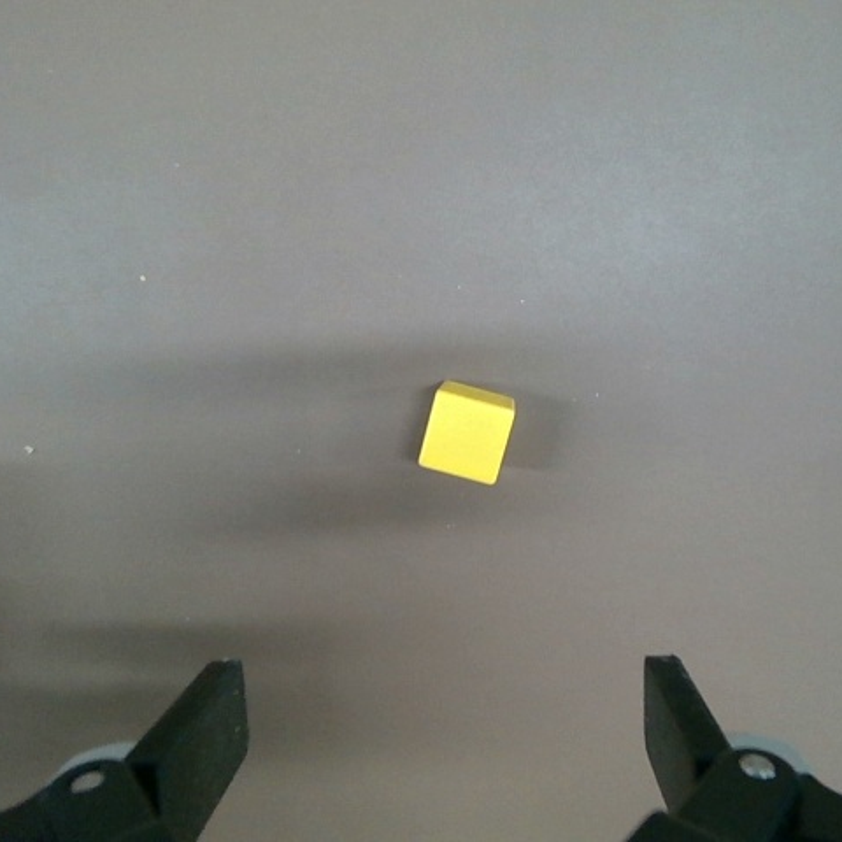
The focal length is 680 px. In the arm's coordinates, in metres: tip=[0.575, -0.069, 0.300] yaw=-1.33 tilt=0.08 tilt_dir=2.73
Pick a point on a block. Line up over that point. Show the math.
Block: at (472, 420)
Where the gripper would land: (490, 443)
Error right in the image ≈ -0.011 m
Error up in the image ≈ 0.015 m
Image right, in the arm's axes = (cos(yaw), sin(yaw)) = (cos(-1.33), sin(-1.33)) = (0.238, -0.971)
Image up, in the arm's axes = (-sin(yaw), cos(yaw)) = (0.971, 0.238)
Move = error right × image right + error up × image up = -0.011 × (0.238, -0.971) + 0.015 × (0.971, 0.238) = (0.012, 0.014) m
Target = tip + move = (0.575, -0.069) + (0.012, 0.014) = (0.587, -0.055) m
Distance to move = √(0.012² + 0.014²) = 0.018 m
Already lined up (within 0.02 m)? 0.018 < 0.02, so yes
